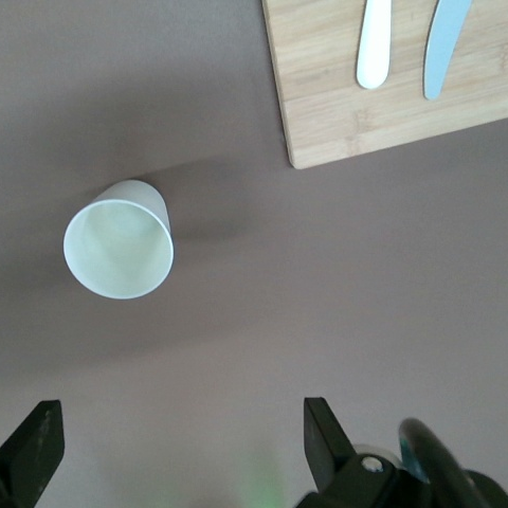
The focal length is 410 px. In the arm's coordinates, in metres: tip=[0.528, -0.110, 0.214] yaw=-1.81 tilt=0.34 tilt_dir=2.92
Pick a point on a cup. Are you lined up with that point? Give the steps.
Cup: at (119, 249)
Where the gripper would land: (192, 213)
Offset right in the picture ≈ -0.061 m
Offset up in the picture ≈ -0.019 m
Picture right, in the arm's axes = (cos(yaw), sin(yaw)) = (cos(-1.81), sin(-1.81)) = (-0.237, -0.972)
Picture up, in the arm's axes = (-sin(yaw), cos(yaw)) = (0.972, -0.237)
Move = offset right · picture right + offset up · picture up = -0.061 · (-0.237, -0.972) + (-0.019) · (0.972, -0.237) = (-0.004, 0.064) m
Goal = tip + move = (0.528, -0.110) + (-0.004, 0.064) = (0.524, -0.046) m
Length of the move = √((-0.004)² + 0.064²) = 0.064 m
Lined up (within 0.02 m)? 0.064 ≥ 0.02, so no
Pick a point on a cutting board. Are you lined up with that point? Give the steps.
Cutting board: at (336, 121)
Where the gripper would land: (192, 213)
Offset right in the picture ≈ 0.113 m
Offset up in the picture ≈ 0.079 m
Picture right, in the arm's axes = (cos(yaw), sin(yaw)) = (cos(-1.81), sin(-1.81)) = (-0.237, -0.972)
Picture up, in the arm's axes = (-sin(yaw), cos(yaw)) = (0.972, -0.237)
Move = offset right · picture right + offset up · picture up = 0.113 · (-0.237, -0.972) + 0.079 · (0.972, -0.237) = (0.050, -0.129) m
Goal = tip + move = (0.528, -0.110) + (0.050, -0.129) = (0.578, -0.239) m
Length of the move = √(0.050² + (-0.129)²) = 0.138 m
Lined up (within 0.02 m)? 0.138 ≥ 0.02, so no
